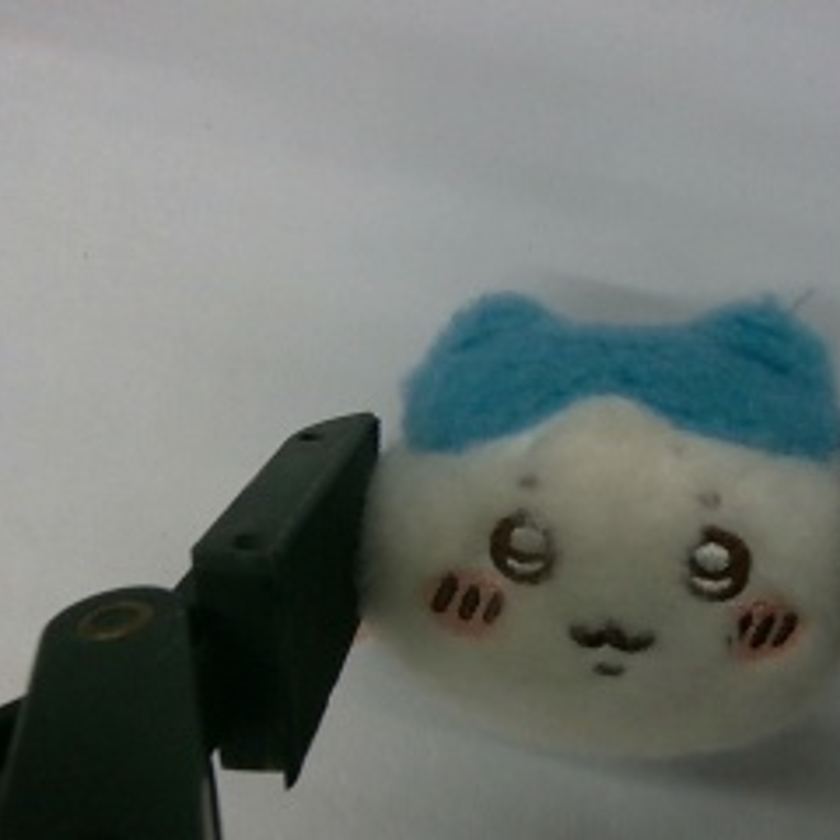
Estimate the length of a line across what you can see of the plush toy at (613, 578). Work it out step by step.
Actual span ≈ 4.1 cm
Opposite edges: (609, 754), (620, 327)
Span in the image = √((620 − 609)² + (754 − 327)²) = 427 px
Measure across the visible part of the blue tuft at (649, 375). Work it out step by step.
Actual span ≈ 4.0 cm
Opposite edges: (415, 371), (832, 379)
Span in the image = √((832 − 415)² + (379 − 371)²) = 417 px
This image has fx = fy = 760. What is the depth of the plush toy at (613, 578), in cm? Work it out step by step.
Distance = focal length × actual span ÷ span in the image = 760 × 4.1 ÷ 427 = 7.3 cm
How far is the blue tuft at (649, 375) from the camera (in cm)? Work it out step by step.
Distance = focal length × actual span ÷ span in the image = 760 × 4.0 ÷ 417 = 7.3 cm
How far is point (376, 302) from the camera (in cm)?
12.1
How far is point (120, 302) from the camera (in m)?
0.12
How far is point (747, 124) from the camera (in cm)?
11.7
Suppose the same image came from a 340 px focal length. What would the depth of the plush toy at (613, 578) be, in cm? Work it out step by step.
Distance = focal length × actual span ÷ span in the image = 340 × 4.1 ÷ 427 = 3.3 cm
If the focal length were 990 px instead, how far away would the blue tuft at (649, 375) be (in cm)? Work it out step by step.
Distance = focal length × actual span ÷ span in the image = 990 × 4.0 ÷ 417 = 9.5 cm
